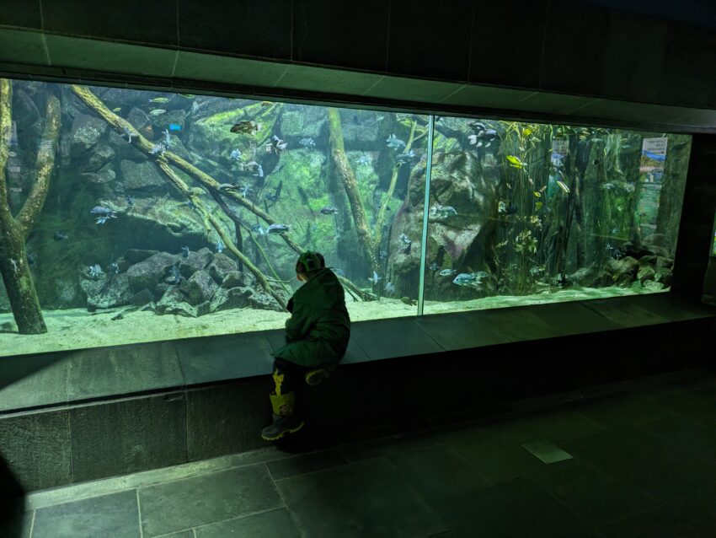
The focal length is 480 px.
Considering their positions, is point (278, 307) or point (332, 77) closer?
point (332, 77)

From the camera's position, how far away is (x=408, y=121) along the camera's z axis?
4.91m

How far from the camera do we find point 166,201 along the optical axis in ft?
14.3

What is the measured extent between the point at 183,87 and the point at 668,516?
4.59 meters

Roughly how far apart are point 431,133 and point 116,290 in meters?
3.35

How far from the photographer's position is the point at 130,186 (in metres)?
4.15

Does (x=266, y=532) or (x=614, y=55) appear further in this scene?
(x=614, y=55)

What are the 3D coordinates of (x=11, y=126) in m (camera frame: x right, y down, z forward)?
(-2.66, -1.10, 3.71)

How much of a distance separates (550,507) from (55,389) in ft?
11.5

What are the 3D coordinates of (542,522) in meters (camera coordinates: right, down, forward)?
(1.20, 1.65, 3.15)

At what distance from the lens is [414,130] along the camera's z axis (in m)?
4.97

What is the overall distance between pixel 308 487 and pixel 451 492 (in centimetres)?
102

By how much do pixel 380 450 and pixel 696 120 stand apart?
521 centimetres

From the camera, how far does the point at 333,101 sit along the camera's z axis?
4.17m

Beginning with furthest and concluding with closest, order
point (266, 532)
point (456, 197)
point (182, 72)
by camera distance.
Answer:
point (456, 197) > point (182, 72) > point (266, 532)

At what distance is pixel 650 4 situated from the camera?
459 cm

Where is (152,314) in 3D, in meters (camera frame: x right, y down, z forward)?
(-1.86, 0.41, 4.36)

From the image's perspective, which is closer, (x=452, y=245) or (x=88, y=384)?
(x=88, y=384)

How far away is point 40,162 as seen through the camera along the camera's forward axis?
3.83 metres

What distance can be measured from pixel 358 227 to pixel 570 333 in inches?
97.8

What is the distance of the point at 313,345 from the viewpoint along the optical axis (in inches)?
142

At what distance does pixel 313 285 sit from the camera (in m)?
3.68

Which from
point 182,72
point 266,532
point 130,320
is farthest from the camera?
point 130,320
